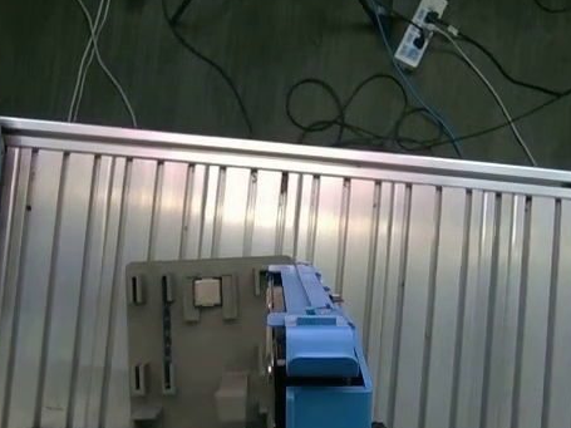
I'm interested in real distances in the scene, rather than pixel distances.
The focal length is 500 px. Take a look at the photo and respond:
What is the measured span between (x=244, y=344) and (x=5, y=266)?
0.315m

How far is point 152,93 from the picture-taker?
1.510 meters

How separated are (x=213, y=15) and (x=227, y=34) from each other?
0.072m

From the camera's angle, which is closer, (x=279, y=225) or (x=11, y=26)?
(x=279, y=225)

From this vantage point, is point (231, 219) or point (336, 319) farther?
point (231, 219)

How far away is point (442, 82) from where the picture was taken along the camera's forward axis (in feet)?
5.120

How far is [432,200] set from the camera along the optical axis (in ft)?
2.134

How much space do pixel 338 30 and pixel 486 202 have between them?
105.9 centimetres

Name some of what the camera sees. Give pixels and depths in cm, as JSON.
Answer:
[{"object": "grey fixture plate", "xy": [195, 345], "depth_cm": 60.4}, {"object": "slatted table", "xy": [446, 271], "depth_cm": 63.9}, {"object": "small square processor chip", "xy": [210, 291], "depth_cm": 60.7}, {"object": "disk", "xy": [318, 379], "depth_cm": 11.5}]

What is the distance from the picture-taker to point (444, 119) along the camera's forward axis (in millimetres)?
1547

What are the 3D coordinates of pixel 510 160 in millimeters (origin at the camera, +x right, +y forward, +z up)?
(688, 1543, 164)

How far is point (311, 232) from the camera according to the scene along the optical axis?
2.093ft

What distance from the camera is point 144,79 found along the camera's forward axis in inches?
59.67

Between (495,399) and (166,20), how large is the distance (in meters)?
1.384

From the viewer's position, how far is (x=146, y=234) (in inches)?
24.72

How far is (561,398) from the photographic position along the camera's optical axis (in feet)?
2.048

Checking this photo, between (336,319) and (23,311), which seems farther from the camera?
(23,311)

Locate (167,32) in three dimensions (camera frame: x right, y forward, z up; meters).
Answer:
(-0.356, 1.537, 0.547)
